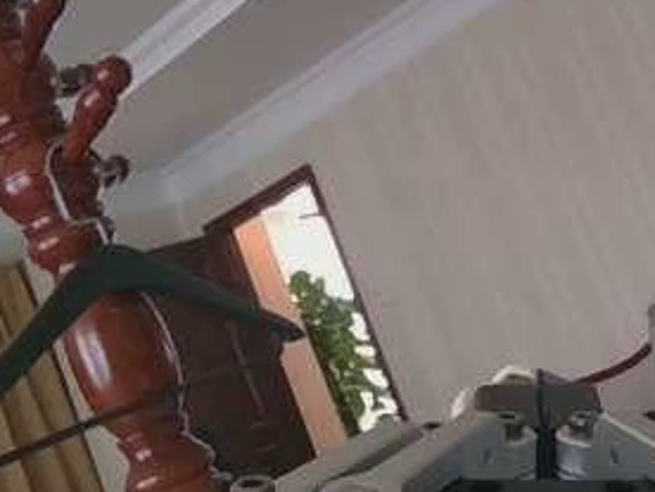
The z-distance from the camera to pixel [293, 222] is 518.0 centimeters.
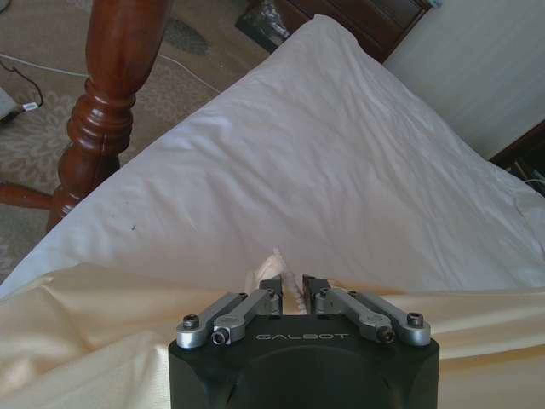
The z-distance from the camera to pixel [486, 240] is 83.3 centimeters.
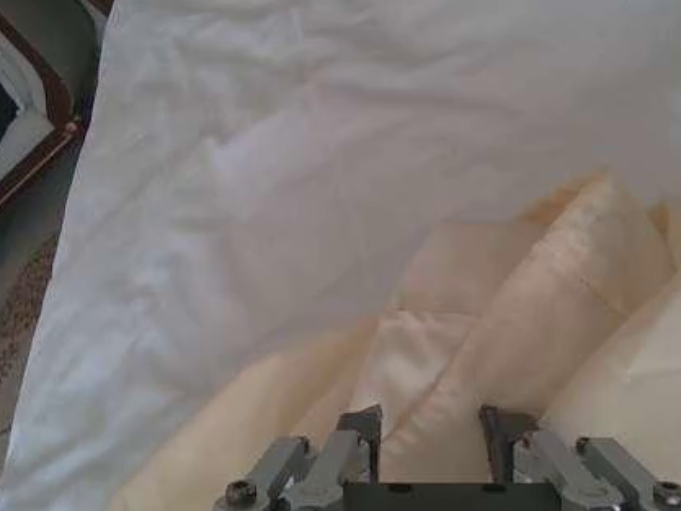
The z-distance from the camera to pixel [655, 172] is 29.7 centimeters.
